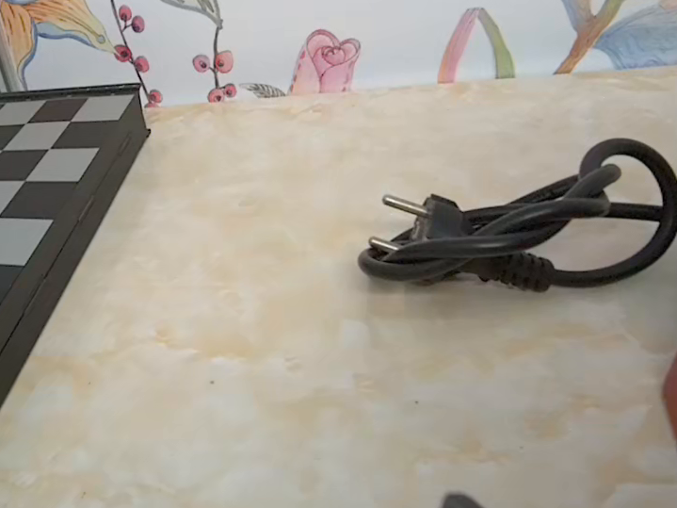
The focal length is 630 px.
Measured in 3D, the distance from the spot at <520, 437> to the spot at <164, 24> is 36.3 cm.
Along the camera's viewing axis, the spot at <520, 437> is 26.5 cm out.
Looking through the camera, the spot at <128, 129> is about 40.7 cm away.
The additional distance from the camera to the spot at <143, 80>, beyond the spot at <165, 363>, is 21.2 cm.
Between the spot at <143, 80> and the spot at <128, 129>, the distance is 10.9 cm.
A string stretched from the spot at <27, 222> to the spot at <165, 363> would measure 10.4 cm.
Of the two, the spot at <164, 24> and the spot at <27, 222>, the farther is the spot at <164, 24>.
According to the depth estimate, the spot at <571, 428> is 26.9 cm from the camera.
